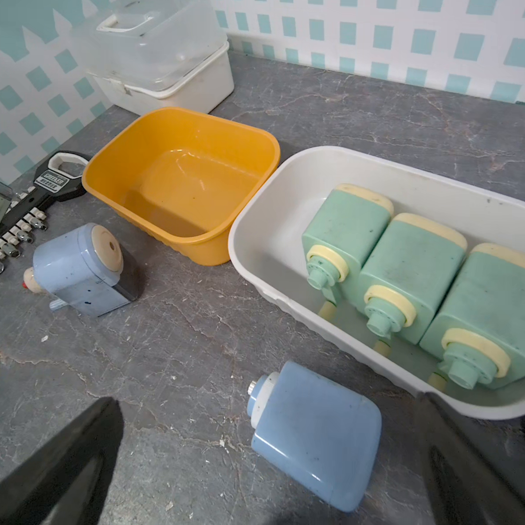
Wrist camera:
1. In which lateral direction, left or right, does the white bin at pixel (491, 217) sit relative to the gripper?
right
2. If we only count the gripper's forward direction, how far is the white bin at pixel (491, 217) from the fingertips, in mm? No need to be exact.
174
